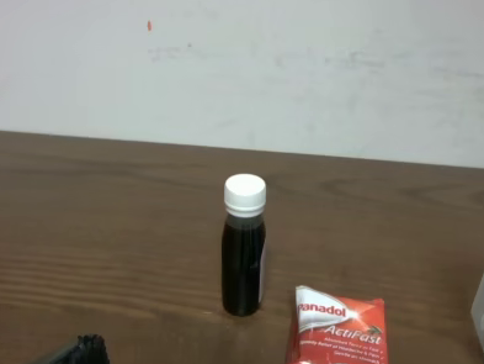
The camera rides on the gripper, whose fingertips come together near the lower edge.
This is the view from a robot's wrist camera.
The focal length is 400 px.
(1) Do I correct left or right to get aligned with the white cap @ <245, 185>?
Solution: left
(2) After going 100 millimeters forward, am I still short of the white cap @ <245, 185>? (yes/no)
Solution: yes
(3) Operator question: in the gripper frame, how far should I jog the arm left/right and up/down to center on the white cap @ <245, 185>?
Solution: 30 millimeters to the left, 36 millimeters down
